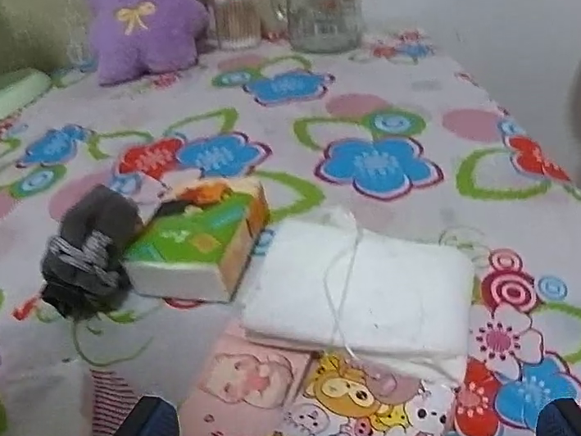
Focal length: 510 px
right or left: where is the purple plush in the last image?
left
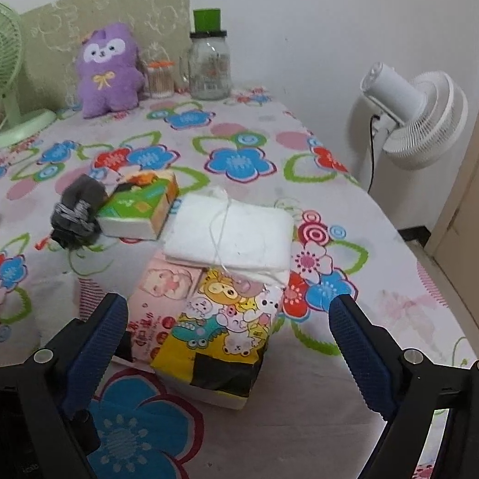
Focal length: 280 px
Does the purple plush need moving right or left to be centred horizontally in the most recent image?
right
